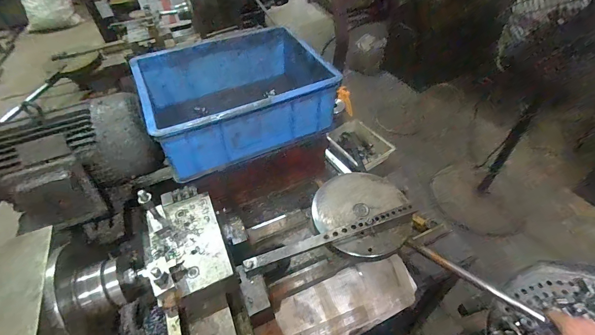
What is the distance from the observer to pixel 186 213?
554 millimetres

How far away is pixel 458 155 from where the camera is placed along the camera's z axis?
1712 mm

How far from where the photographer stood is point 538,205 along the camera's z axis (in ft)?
5.296

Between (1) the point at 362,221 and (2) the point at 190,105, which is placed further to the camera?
(2) the point at 190,105

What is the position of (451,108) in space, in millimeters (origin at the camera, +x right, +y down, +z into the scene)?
(845, -324, 1674)

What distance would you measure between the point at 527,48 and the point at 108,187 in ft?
4.839

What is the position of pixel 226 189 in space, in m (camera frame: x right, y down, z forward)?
(-0.182, 0.056, 0.781)

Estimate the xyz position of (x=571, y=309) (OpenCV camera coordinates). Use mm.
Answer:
(531, 275, 592)

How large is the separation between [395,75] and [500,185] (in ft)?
2.859

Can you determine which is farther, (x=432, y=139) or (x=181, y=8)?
(x=432, y=139)

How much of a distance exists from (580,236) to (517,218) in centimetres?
23.6

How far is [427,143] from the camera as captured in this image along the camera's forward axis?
1825mm

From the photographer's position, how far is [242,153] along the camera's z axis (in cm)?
67.6

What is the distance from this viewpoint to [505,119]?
4.822ft

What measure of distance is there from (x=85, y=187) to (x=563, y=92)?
5.488 ft

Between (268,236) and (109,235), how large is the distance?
34.5cm

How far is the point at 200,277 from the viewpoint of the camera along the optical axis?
0.473 m

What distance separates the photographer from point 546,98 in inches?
52.80

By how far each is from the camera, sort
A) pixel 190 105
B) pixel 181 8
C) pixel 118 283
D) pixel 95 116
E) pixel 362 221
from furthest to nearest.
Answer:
pixel 181 8
pixel 190 105
pixel 95 116
pixel 362 221
pixel 118 283

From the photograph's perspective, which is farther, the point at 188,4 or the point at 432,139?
the point at 432,139

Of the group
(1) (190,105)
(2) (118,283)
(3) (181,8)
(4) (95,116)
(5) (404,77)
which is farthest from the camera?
(5) (404,77)

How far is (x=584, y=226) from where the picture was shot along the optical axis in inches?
52.91

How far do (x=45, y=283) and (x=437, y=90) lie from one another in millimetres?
1821
